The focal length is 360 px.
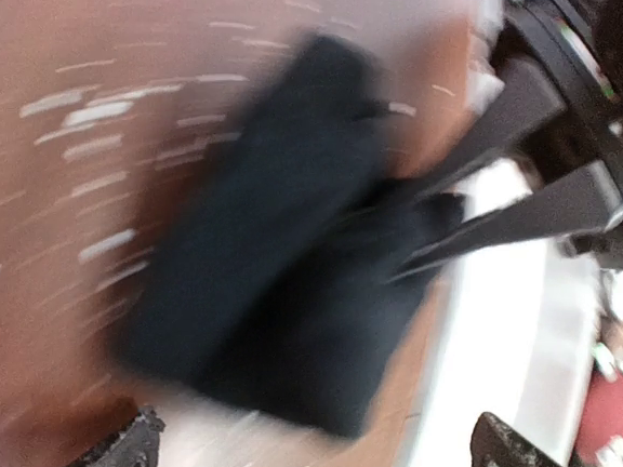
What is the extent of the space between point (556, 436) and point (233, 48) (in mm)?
572

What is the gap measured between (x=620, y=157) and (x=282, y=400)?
0.411 feet

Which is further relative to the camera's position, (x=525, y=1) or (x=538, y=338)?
(x=538, y=338)

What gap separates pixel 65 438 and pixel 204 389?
0.158ft

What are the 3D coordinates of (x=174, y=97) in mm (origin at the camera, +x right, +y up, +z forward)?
(-45, 45, 108)

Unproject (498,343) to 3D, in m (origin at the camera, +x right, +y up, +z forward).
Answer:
(0.137, -0.079, 0.234)

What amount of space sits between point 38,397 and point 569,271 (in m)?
0.497

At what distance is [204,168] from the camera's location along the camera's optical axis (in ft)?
0.373

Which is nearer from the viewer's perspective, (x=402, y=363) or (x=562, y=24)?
(x=562, y=24)

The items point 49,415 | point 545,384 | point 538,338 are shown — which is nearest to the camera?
point 49,415

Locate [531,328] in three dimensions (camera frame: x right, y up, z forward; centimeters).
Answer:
(19.7, -8.3, 27.7)

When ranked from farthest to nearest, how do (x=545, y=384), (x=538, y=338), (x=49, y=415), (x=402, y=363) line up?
(x=545, y=384), (x=538, y=338), (x=402, y=363), (x=49, y=415)

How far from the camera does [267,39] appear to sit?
0.131 metres

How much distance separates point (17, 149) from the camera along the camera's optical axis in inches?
3.07

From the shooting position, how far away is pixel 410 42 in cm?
18.9

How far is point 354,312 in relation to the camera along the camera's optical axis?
0.103 metres

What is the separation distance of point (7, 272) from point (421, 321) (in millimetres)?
176

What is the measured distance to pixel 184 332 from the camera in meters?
0.091

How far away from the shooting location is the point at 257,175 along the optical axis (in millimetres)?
97

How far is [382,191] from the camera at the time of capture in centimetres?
11.6

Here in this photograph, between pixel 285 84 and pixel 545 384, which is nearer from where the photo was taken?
pixel 285 84

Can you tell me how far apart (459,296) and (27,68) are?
0.234 metres

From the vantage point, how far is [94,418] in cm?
8.6
